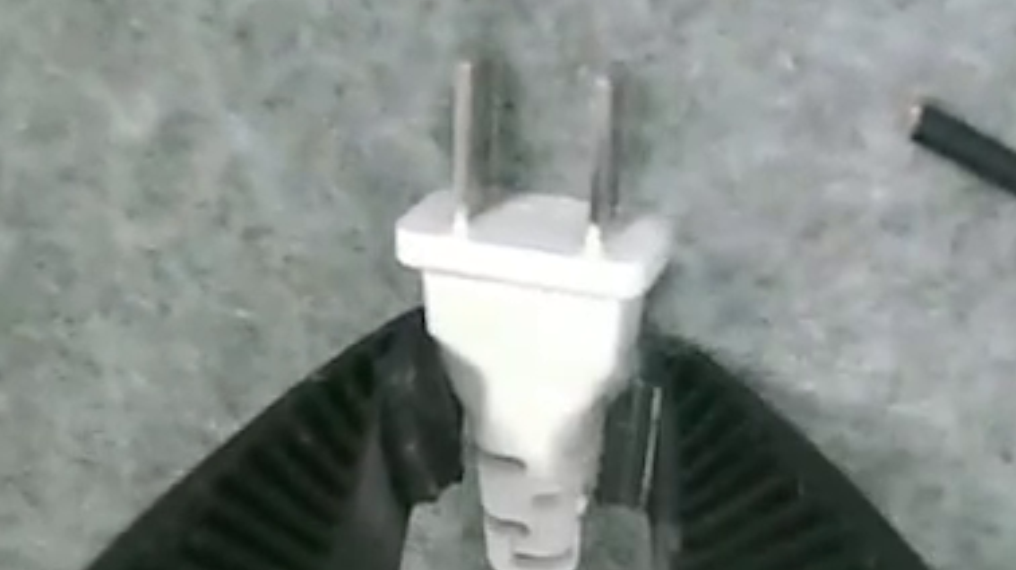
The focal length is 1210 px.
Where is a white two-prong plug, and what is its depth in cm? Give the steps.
Position in the image: (528, 294)
Opposite edges: (422, 291), (637, 350)
Span in the image = sqrt((637 - 422)**2 + (350 - 291)**2) = 223 px
True span ~ 2.1 cm
Distance from the camera = focal length * true span / span in the image = 1210 * 2.1 / 223 = 11.4 cm
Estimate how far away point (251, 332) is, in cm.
13.2
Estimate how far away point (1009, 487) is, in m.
0.118
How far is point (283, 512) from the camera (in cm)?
9.4
